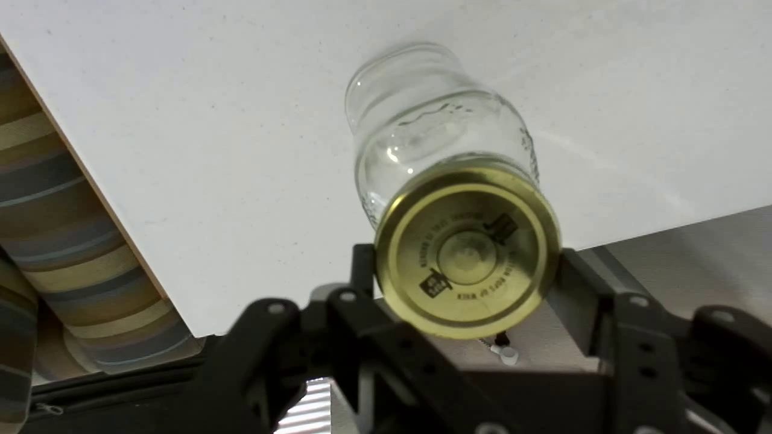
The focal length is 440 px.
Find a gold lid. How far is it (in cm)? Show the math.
Pixel: (467, 237)
Edges: (452, 162), (481, 336)
Apparent span = √((481 − 452)² + (336 − 162)²) = 176 px
Real span ≈ 6.2 cm
Distance = focal length × real span / apparent span = 440 × 6.2 / 176 = 15.5 cm
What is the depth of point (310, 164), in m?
0.336
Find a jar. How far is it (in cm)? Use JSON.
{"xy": [459, 213], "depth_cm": 15.3}
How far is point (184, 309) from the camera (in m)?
0.395
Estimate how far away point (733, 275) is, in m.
0.821
